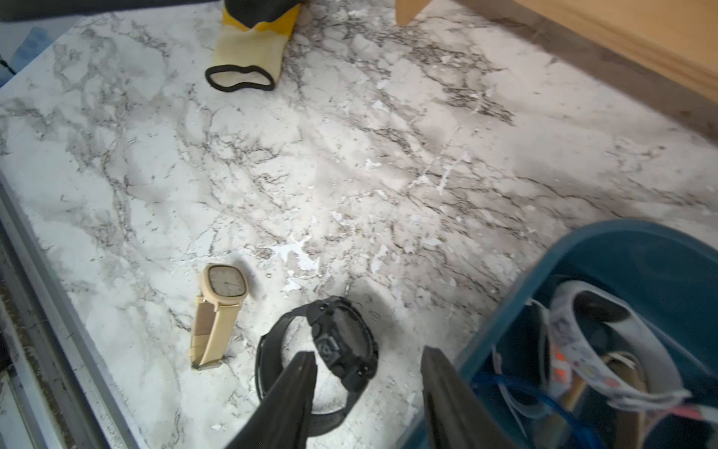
sensor-to-surface at x=179, y=255 distance	23 cm
camera depth of the surface at x=444, y=299	19 cm
range to the surface at x=284, y=223	22 cm
the surface at x=361, y=324 depth from viewpoint	18 cm
z offset the surface at x=422, y=59 from the surface at x=467, y=189	4 cm
the surface at x=435, y=369 depth	8 cm
